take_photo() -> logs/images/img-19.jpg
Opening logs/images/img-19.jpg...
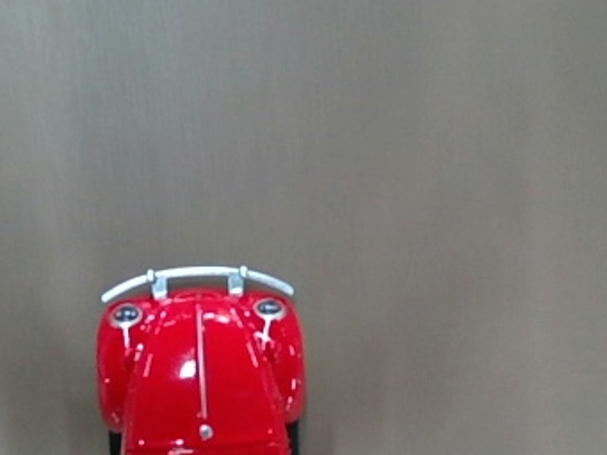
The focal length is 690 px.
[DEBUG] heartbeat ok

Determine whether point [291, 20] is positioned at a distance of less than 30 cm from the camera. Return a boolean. true
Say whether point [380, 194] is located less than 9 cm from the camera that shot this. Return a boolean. false
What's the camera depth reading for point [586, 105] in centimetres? 17.6 cm
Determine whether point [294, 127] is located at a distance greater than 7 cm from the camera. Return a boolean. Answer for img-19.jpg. true
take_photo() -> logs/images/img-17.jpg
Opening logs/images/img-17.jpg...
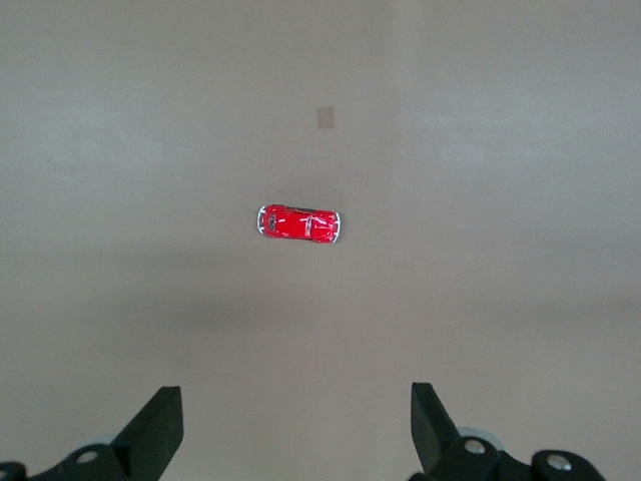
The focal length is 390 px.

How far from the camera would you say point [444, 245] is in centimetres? 56.2 cm
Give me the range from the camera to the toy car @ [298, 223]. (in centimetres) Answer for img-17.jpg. 54.2 cm
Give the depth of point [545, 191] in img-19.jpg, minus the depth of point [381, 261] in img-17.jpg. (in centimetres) -39.6 cm
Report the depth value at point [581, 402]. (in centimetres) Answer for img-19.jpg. 17.4 cm
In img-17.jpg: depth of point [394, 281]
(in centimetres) 57.4 cm
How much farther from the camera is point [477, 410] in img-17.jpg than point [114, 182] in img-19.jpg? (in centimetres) 44.2 cm
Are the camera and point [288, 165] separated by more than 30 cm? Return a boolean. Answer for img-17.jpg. true
